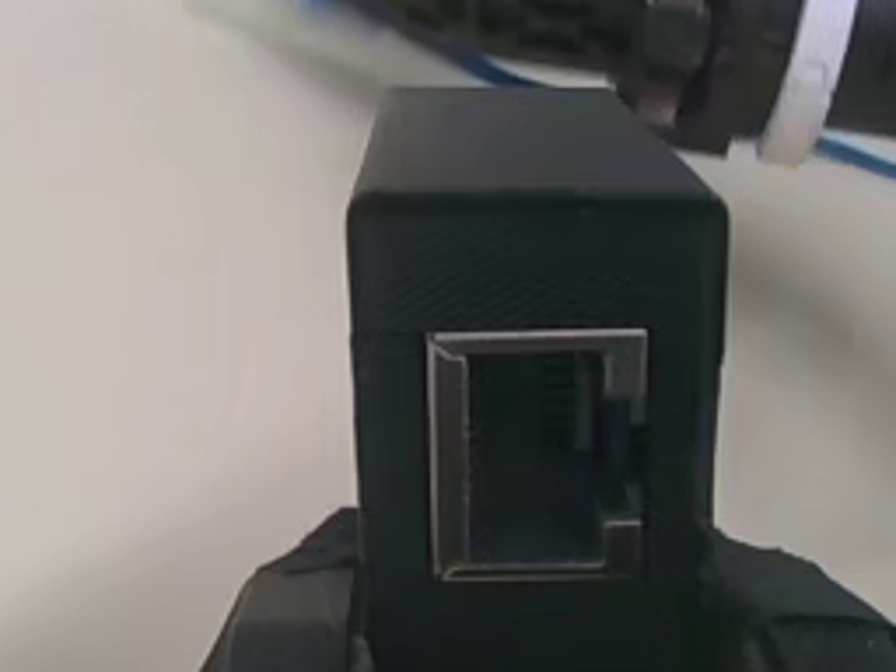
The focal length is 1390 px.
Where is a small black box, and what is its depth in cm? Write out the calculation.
Location: (533, 243)
Edges: (365, 584), (701, 584)
Size in the image = 701 − 365 = 336 px
Real size ≈ 1.9 cm
Distance = focal length × real size / size in the image = 1390 × 1.9 / 336 = 7.9 cm
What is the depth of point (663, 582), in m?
0.079
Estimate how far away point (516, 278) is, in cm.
7.7
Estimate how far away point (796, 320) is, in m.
0.377
